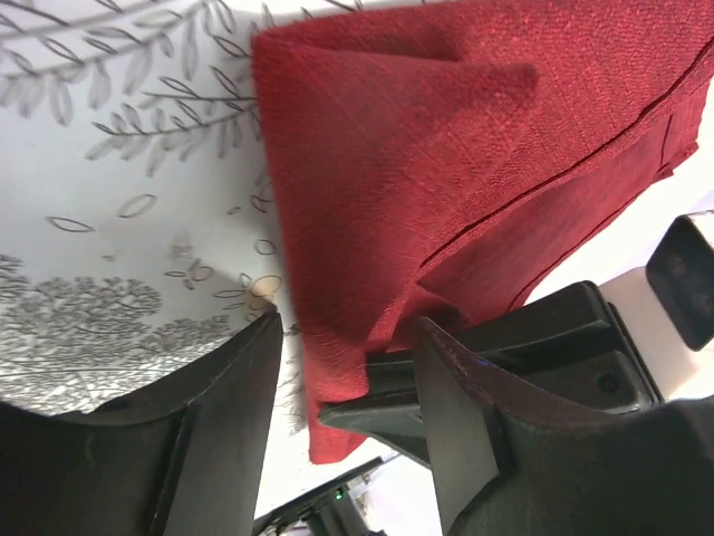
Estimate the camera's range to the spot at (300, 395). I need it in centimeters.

about 22.3 cm

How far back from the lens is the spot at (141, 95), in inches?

about 2.8 in

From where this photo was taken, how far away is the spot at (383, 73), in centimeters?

about 8.2 cm

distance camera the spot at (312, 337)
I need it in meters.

about 0.144 m

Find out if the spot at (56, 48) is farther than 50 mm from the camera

yep

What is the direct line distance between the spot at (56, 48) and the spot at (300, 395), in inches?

about 7.4 in

